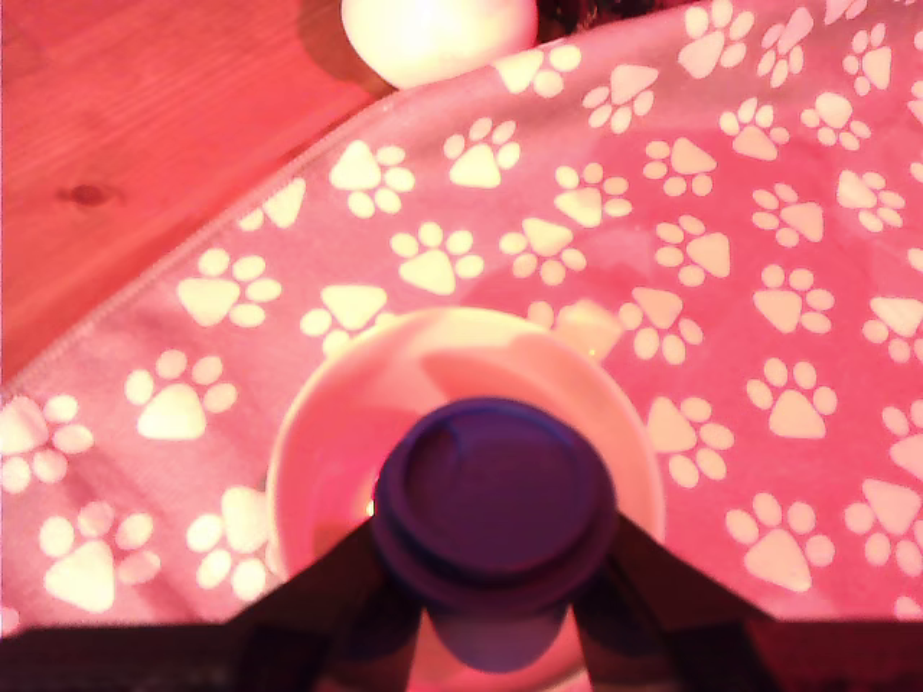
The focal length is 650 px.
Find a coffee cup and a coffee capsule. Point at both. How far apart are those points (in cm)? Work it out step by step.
Coffee cup: pixel (310, 433), depth ≈ 14.1 cm
Coffee capsule: pixel (493, 499), depth ≈ 8.5 cm
Offset across the image ≈ 3.7 cm
Depth offset = 14.1 − 8.5 = 5.6 cm
Total distance = √(offset across the image² + depth offset²) = √(3.7² + 5.6²) = 6.7 cm
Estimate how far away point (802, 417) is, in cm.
23.6
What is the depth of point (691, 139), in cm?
28.8
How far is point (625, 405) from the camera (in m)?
0.15
